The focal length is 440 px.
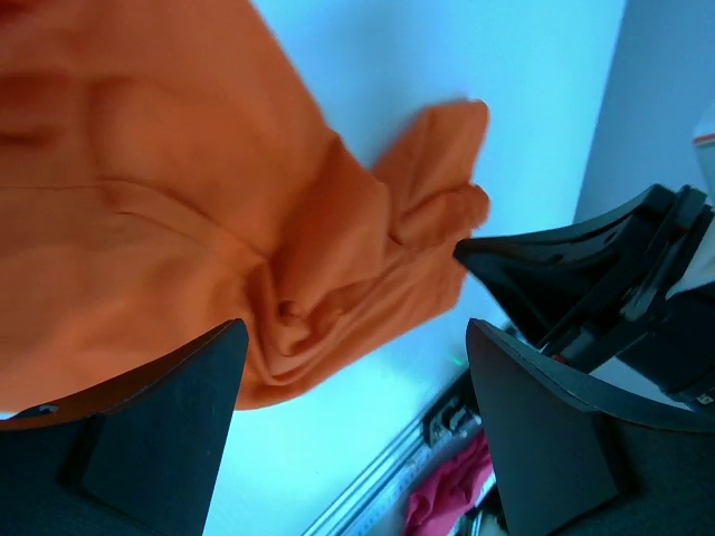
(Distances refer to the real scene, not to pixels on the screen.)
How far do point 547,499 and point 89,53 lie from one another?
19.2 centimetres

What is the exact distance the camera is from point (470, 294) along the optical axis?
1.554ft

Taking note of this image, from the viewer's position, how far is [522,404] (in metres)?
0.098

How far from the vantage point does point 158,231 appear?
194mm

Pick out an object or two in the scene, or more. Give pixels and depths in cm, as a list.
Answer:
- bunched t-shirt [201, 222]: 20.9 cm

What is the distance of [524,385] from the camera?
3.80 inches

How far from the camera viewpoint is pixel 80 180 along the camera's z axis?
0.166 metres

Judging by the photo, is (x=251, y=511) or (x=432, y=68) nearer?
(x=432, y=68)

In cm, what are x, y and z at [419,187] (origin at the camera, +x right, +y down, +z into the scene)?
(5.6, -7.2, 32.2)

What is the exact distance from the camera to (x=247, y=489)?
335 mm

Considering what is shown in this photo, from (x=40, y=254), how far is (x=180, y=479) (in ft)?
0.384

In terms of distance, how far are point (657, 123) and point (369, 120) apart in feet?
1.561

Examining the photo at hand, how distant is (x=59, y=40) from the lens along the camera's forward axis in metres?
0.146

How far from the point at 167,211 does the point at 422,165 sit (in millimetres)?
190

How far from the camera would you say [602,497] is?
0.066 m

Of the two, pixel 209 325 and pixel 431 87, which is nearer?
pixel 209 325

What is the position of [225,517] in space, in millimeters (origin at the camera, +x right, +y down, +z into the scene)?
(-89, 176, 330)

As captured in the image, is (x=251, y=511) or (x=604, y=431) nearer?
(x=604, y=431)
